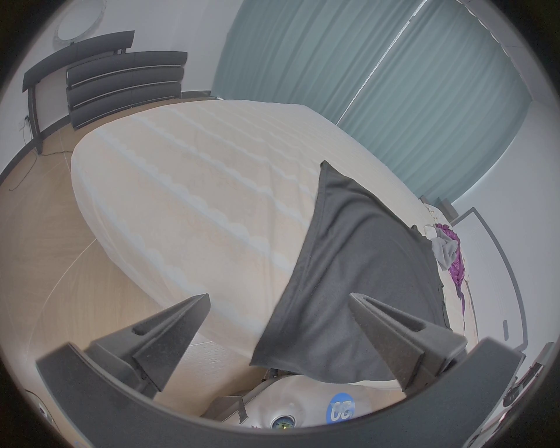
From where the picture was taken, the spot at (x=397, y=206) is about 0.534 meters away.
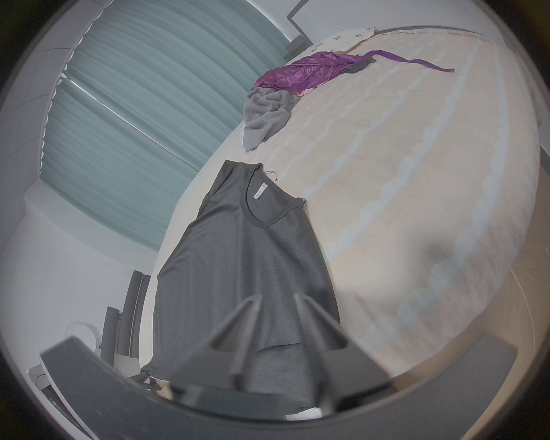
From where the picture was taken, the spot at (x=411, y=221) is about 0.090 meters away.
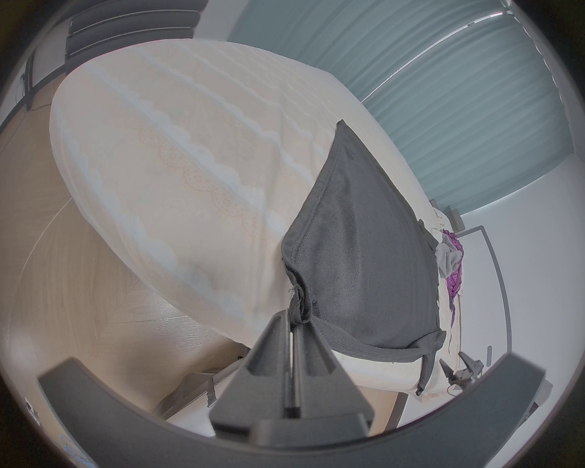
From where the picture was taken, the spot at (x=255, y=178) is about 0.133 meters away.
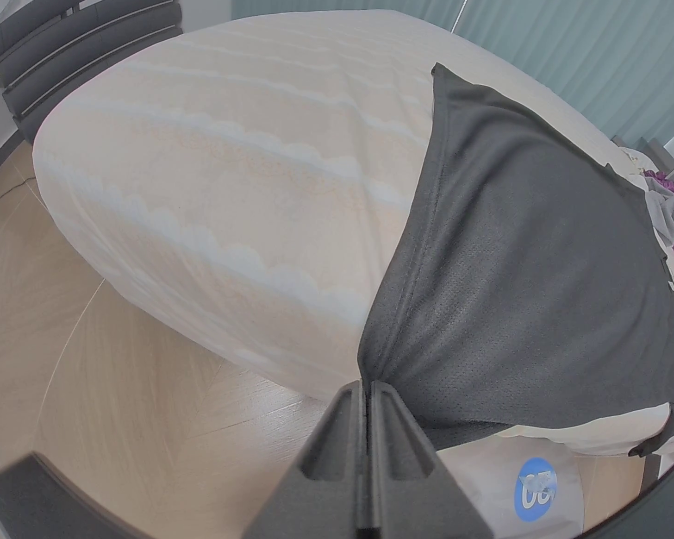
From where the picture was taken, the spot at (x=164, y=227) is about 0.123 meters away.
